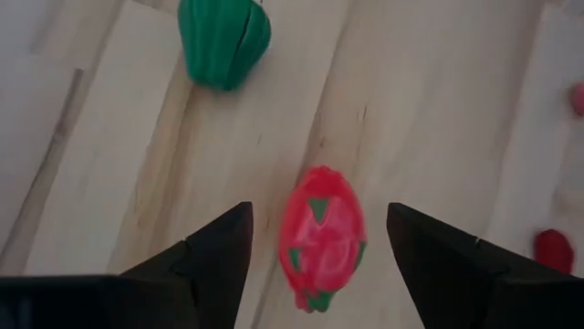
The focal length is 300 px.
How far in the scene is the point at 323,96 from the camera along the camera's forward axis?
0.643 feet

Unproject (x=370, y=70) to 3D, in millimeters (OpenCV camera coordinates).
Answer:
(52, -66, 201)

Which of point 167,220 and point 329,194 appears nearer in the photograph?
point 329,194

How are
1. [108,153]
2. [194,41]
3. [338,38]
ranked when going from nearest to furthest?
[194,41]
[108,153]
[338,38]

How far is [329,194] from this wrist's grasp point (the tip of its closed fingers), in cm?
4.5

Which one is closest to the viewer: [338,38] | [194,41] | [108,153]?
[194,41]

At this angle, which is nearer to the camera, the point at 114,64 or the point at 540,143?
the point at 114,64

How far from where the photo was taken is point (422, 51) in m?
0.207

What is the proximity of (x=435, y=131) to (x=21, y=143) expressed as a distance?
26.1 cm

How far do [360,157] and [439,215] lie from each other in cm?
6.9

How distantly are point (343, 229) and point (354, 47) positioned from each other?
125 mm

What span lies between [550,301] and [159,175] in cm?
18.2

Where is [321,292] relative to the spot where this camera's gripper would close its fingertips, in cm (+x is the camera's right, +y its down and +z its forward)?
(0.4, 4.4, 3.9)

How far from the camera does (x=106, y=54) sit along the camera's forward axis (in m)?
0.179

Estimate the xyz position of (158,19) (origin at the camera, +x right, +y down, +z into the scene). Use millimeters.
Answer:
(-85, -93, 184)

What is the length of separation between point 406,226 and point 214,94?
14.3 cm

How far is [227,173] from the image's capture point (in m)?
0.186

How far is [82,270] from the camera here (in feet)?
0.563

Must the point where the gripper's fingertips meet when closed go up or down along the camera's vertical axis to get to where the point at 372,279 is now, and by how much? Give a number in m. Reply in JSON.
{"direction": "down", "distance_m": 0.055}

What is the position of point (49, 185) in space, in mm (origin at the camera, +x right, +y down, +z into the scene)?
(-143, 11, 171)

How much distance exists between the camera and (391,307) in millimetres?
196

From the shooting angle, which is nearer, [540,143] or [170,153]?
[170,153]

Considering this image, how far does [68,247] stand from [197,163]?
0.289 ft

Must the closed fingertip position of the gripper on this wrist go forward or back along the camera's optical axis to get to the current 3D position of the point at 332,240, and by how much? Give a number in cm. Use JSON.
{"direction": "forward", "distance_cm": 3.7}

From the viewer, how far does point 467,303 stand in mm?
66

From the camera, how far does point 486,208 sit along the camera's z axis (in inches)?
8.21

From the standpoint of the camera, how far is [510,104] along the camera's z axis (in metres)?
0.215
